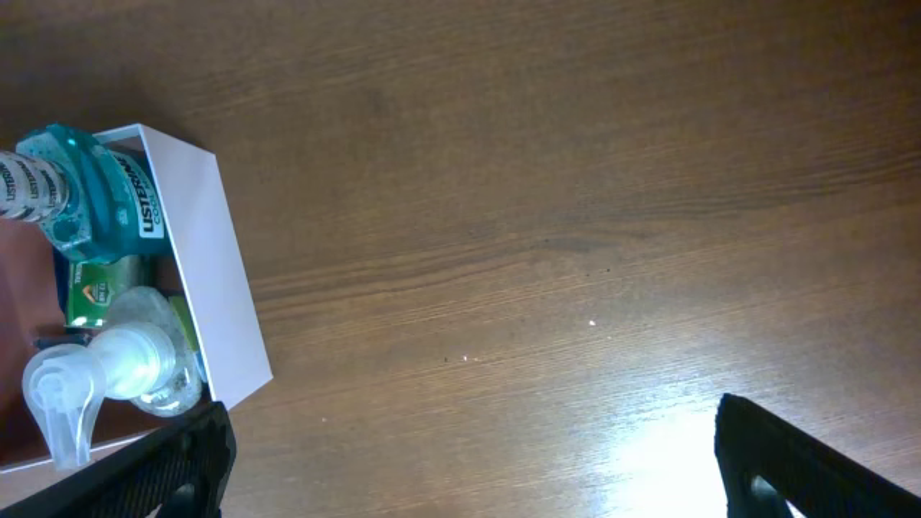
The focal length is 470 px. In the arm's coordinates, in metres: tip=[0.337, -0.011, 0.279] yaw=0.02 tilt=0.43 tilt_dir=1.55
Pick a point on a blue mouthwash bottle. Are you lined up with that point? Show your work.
Blue mouthwash bottle: pixel (78, 187)
Going straight down, the gripper lands at: (450, 301)
Offset right in the picture ≈ -0.199 m
Offset up in the picture ≈ 0.071 m
Picture right, in the arm's axes = (cos(yaw), sin(yaw)) = (cos(0.02), sin(0.02)) = (1.000, 0.020)
Picture up, in the arm's axes = (-sin(yaw), cos(yaw)) = (-0.020, 1.000)
Move = offset right × picture right + offset up × picture up = -0.199 × (1.000, 0.020) + 0.071 × (-0.020, 1.000) = (-0.200, 0.067) m
Target = tip + move = (0.337, -0.011) + (-0.200, 0.067) = (0.137, 0.056) m
Distance to move = √((-0.200)² + 0.067²) = 0.211 m
Lined up (within 0.02 m)? 0.211 ≥ 0.02, so no
